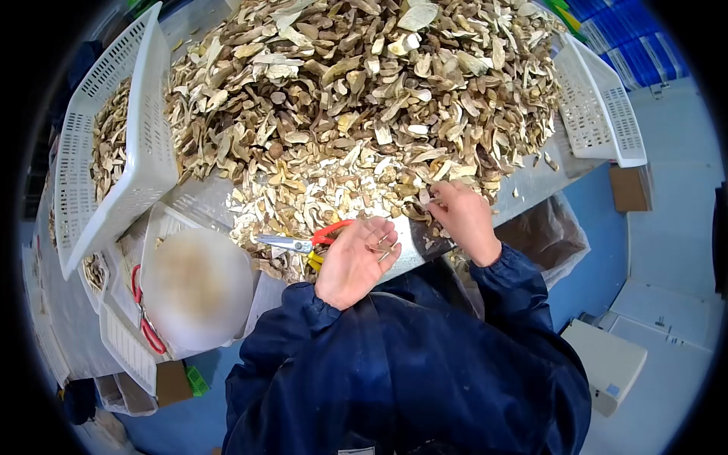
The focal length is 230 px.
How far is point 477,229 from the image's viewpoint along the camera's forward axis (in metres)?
0.30

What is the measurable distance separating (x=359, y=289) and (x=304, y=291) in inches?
2.82

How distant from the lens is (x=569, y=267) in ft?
1.71

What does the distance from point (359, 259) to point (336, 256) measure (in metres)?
0.04

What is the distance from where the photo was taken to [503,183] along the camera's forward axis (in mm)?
444

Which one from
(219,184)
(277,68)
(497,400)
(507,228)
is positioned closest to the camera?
(497,400)

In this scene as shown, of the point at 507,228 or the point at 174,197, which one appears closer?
the point at 174,197

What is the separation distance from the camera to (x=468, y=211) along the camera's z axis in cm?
29.9

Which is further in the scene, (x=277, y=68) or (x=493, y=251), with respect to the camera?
(x=493, y=251)

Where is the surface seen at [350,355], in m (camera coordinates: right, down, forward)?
(-0.027, 0.117, 0.220)

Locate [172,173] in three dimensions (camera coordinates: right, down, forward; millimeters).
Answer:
(-402, -133, 313)

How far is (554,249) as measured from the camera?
687mm

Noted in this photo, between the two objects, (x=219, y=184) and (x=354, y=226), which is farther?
(x=219, y=184)

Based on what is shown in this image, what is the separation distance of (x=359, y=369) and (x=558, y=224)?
824 millimetres

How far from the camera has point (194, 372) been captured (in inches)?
41.79

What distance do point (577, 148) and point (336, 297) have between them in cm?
78.8

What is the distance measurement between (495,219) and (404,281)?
23.1 centimetres

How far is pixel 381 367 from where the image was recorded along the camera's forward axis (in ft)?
0.68

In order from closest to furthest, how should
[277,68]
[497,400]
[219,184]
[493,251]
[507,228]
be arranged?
1. [497,400]
2. [277,68]
3. [493,251]
4. [219,184]
5. [507,228]

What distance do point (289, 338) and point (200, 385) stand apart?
1.58 metres

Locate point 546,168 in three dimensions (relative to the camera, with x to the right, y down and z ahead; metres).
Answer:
(0.441, -0.189, 0.468)

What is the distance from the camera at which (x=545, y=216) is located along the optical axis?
2.259 feet

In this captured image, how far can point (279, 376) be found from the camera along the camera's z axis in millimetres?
214
